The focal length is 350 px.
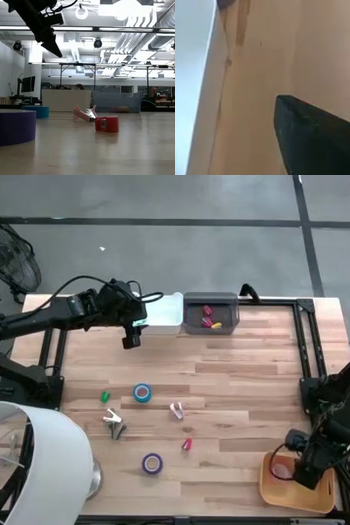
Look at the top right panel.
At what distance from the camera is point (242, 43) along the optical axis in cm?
32.0

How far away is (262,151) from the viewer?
0.297 metres

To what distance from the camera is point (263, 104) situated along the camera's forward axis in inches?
12.04

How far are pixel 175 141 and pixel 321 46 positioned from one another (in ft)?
0.481

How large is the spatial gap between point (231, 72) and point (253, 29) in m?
0.043

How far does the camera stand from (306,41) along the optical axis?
315 millimetres

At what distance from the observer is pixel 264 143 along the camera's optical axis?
298mm

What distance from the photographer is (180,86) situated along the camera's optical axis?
0.314m

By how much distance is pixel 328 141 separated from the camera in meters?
0.086

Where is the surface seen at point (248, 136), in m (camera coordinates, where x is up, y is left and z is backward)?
(-0.040, 0.013, -0.301)

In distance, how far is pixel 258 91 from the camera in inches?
12.15

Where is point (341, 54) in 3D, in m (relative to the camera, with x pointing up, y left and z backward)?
(0.027, -0.061, -0.309)

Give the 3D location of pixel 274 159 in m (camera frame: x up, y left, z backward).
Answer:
(-0.056, -0.008, -0.295)

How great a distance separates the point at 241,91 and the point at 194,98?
0.138 ft

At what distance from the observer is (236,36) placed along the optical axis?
12.71 inches
